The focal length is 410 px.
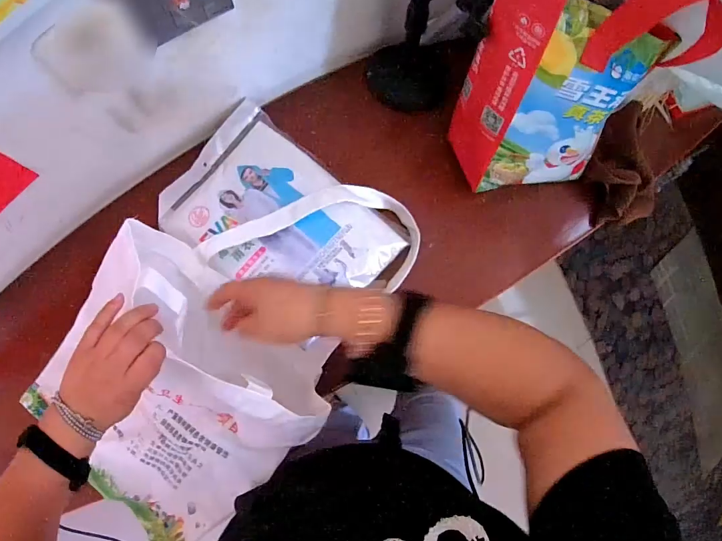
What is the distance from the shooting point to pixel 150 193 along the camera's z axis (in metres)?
0.552

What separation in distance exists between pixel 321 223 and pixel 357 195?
0.180 ft

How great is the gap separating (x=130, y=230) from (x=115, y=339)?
5.32 inches

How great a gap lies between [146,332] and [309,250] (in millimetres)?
205

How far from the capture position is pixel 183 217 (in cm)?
46.9

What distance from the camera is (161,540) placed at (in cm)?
41.5

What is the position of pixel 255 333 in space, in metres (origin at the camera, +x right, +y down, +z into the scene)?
(-0.096, 0.057, 0.364)

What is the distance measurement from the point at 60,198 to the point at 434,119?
0.512m

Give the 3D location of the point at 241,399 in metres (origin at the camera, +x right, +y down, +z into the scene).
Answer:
(-0.104, 0.115, 0.339)

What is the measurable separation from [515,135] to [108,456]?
0.628 meters

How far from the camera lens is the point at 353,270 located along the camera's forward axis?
0.460 metres

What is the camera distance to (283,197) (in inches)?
18.34

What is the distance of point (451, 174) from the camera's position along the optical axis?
1.707ft

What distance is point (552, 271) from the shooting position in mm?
1525

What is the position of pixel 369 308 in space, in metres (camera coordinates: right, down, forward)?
(0.007, 0.029, 0.321)

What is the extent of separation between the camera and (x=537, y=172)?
437mm

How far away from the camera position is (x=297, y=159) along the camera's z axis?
1.557ft
